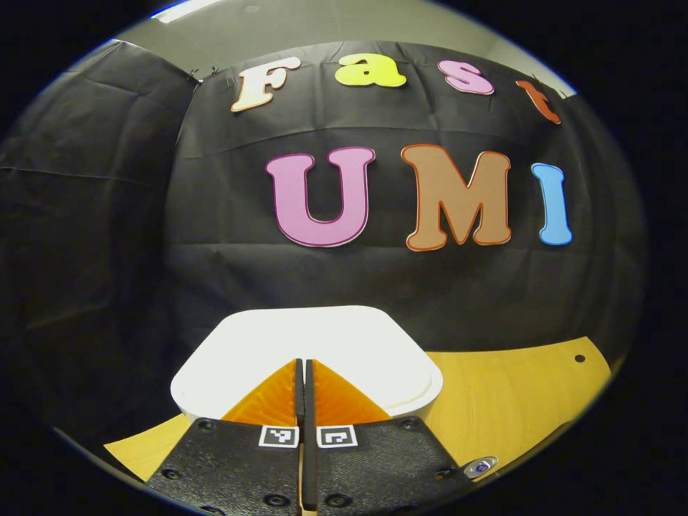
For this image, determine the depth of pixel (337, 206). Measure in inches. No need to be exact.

Somewhere near 23 inches.

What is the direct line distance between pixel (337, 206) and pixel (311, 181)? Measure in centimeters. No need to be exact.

Just about 11 centimeters.

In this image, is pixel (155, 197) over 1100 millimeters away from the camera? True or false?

False

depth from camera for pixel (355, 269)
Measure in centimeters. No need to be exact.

It's 60 centimeters away.

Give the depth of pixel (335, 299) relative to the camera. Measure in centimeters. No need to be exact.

Around 63 centimeters.

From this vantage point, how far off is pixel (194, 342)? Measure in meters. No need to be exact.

I'd estimate 0.68 meters.

